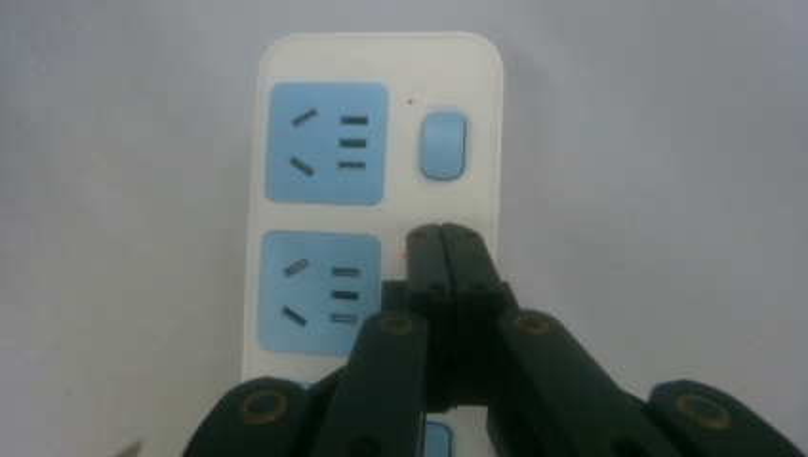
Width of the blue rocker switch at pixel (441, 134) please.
0.011 m

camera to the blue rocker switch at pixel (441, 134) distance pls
0.110 m

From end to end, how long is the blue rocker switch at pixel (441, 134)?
0.018 m

